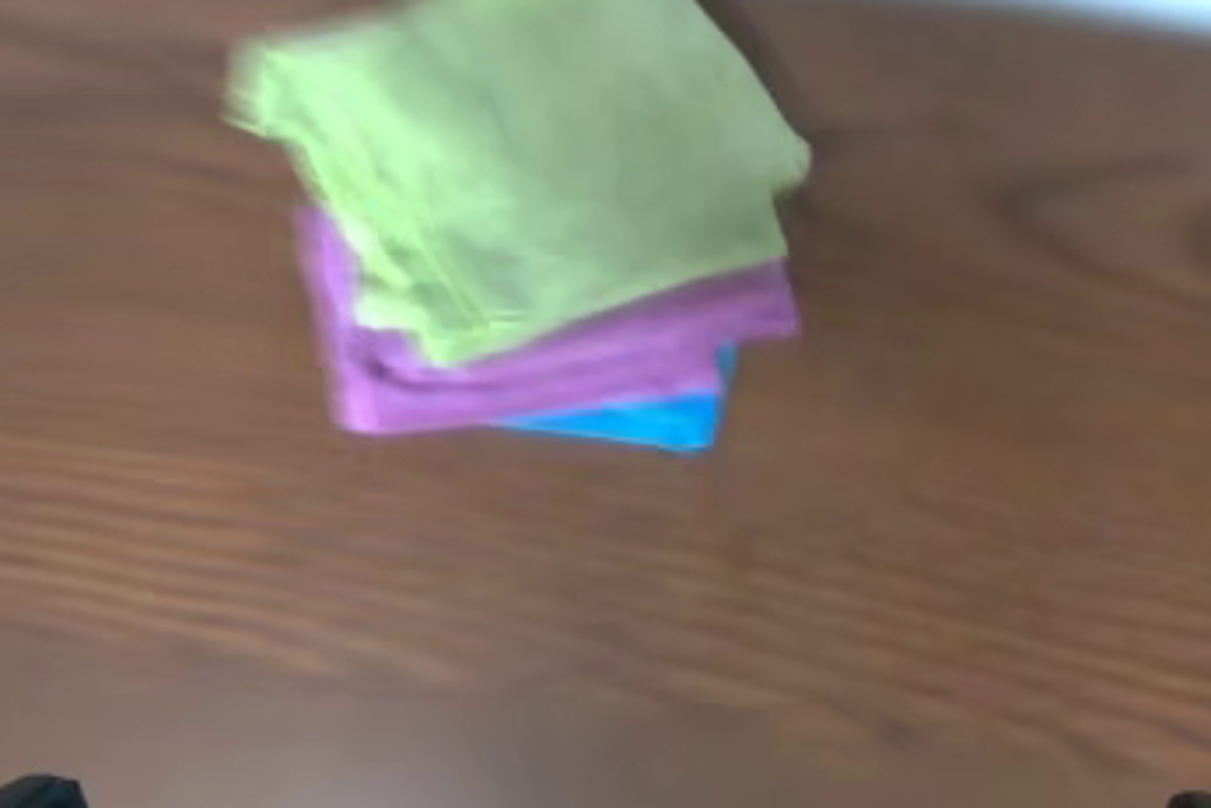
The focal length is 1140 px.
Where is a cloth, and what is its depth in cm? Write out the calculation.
Pixel: (526, 124)
Edges: (341, 216), (747, 63)
Size in pixels = √((747 − 341)² + (216 − 63)²) = 434 px
Physical size ≈ 15.4 cm
Distance = focal length × physical size ÷ size in pixels = 1140 × 15.4 ÷ 434 = 40.5 cm
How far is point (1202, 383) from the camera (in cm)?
51.2
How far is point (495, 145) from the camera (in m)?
0.39
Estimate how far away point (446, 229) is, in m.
0.38
